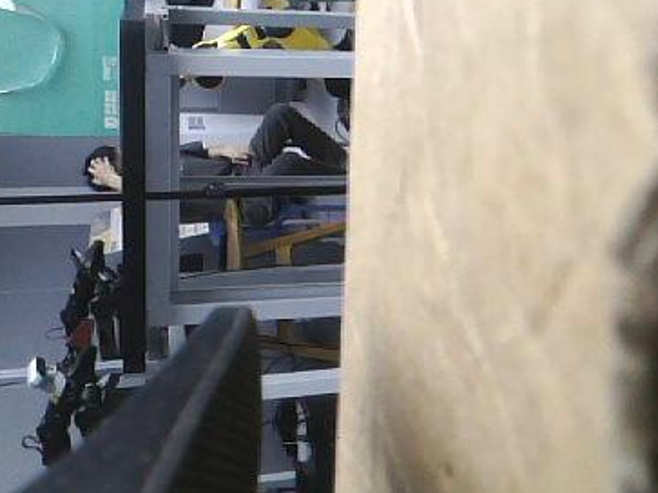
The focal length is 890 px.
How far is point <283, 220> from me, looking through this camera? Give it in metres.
3.604 metres.
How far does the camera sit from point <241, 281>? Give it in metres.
2.263 metres.
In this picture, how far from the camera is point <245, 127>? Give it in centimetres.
The depth is 385.8 centimetres.
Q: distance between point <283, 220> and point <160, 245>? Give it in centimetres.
Straight line: 177.5 centimetres.
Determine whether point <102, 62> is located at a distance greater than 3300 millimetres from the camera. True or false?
false
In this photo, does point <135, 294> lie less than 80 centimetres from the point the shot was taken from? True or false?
false
